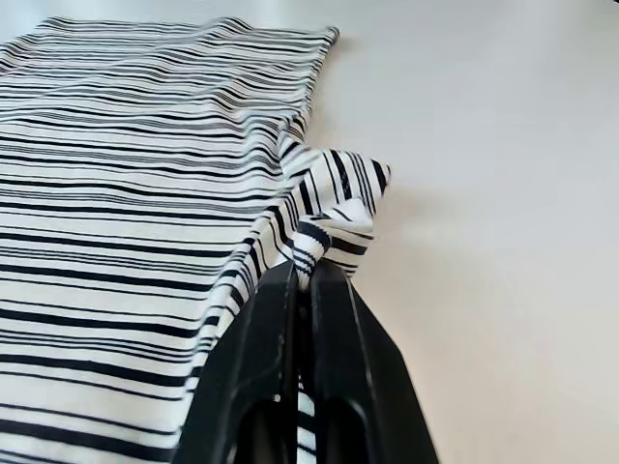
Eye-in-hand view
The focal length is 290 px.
[request] Can you tell how far the surface at <46, 249> is from the camera? No need to be exact. Answer in a sentence.
[reply] The depth is 0.14 metres.
[request] is the surface at <67, 427> behind the surface at <264, 204> depth-wise
(Y/N)
[reply] N.
[request] Tell me the distance between the surface at <328, 154> and the surface at <156, 296>. No need to be exact. Tell me briefly.
[reply] Around 0.10 metres.
